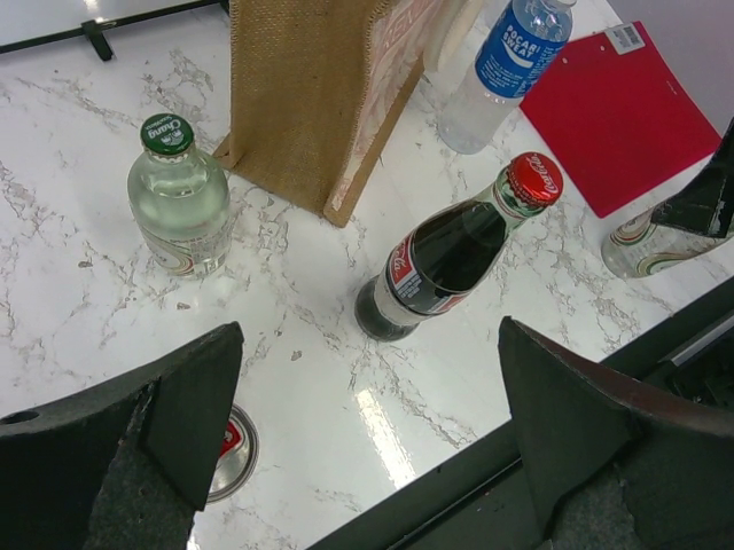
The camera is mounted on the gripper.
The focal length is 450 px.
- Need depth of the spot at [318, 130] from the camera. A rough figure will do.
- About 36 centimeters
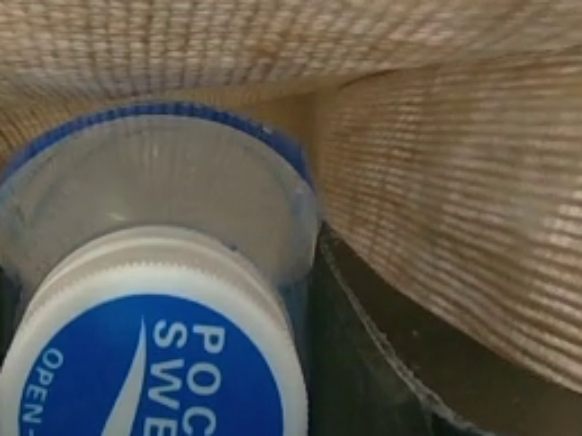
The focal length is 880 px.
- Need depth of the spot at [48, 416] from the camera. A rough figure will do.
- About 10 centimeters
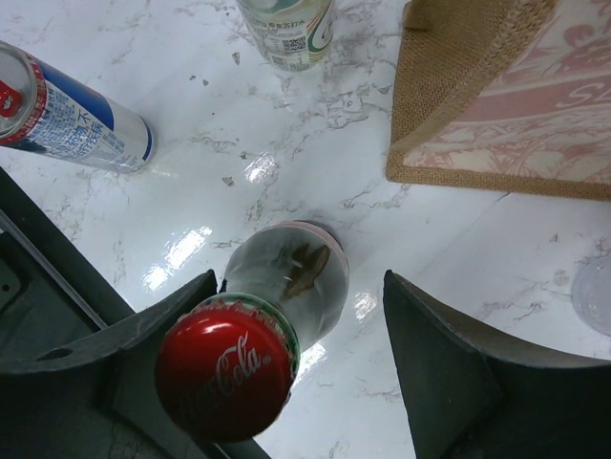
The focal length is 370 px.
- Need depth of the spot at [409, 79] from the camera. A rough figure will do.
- About 29 centimeters
